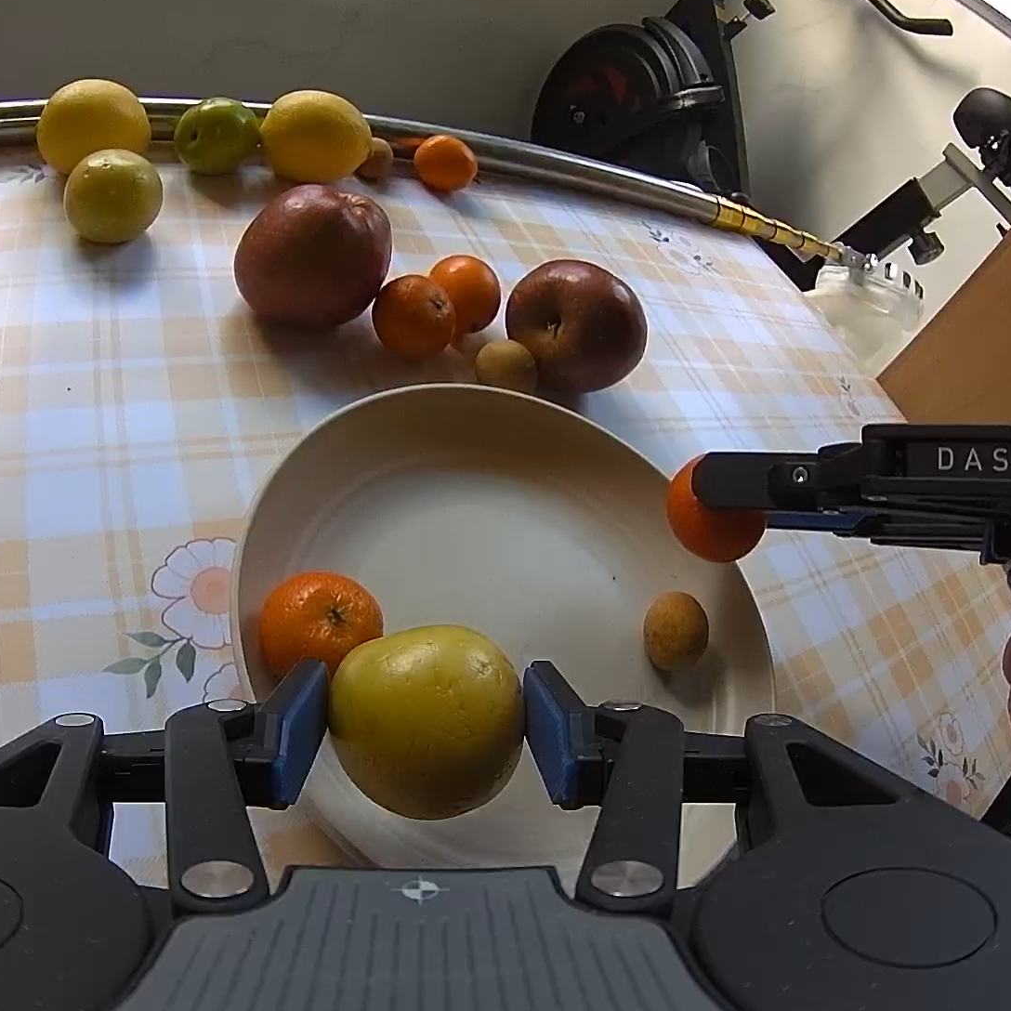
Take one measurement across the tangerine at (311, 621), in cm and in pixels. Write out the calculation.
Physical size ≈ 3.5 cm
Edge pixels: (257, 633), (380, 608)
Size in the image = sqrt((380 - 257)^2 + (633 - 608)^2) = 126 px
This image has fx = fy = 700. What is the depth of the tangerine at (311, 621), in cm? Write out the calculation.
Depth = focal length * physical size / size in the image = 700 * 3.5 / 126 = 19.4 cm
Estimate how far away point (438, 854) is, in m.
0.182
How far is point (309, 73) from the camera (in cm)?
123.6
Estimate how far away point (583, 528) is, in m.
0.280
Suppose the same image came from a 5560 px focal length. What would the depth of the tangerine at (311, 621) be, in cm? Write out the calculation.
Depth = focal length * physical size / size in the image = 5560 * 3.5 / 126 = 154.4 cm
